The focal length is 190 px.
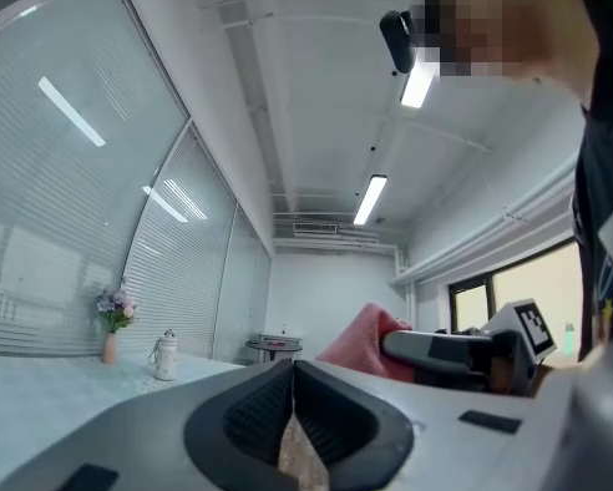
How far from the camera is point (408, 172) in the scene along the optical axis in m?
2.801

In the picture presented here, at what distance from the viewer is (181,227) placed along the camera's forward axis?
3.884 feet

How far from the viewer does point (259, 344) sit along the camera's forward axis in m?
2.267

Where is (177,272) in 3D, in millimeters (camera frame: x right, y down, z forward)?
(-902, 173, 1137)

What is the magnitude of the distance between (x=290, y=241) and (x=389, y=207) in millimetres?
2153

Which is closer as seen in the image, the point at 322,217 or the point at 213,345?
the point at 213,345

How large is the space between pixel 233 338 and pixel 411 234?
409.5cm

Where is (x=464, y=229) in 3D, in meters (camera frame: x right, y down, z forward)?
(2.410, -0.290, 2.457)

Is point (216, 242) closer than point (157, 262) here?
No

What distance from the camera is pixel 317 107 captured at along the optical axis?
6.970ft

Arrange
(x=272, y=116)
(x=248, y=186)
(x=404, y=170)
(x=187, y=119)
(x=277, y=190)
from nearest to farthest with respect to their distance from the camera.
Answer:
(x=187, y=119) < (x=272, y=116) < (x=248, y=186) < (x=404, y=170) < (x=277, y=190)

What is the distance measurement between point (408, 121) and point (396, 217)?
2244 mm

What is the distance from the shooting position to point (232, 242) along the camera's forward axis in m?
2.076

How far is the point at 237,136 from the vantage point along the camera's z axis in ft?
6.471

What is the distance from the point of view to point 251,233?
2.718 m

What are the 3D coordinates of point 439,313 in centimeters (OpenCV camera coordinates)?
(239.7, 115.4, 287.2)

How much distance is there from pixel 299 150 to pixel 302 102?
758mm

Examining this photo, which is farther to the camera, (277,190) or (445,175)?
(277,190)

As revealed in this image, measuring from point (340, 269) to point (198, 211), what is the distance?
3.383m

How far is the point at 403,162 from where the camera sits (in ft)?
8.690

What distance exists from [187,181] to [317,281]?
3319 millimetres

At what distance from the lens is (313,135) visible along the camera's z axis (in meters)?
2.500

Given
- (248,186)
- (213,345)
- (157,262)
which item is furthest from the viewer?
(248,186)
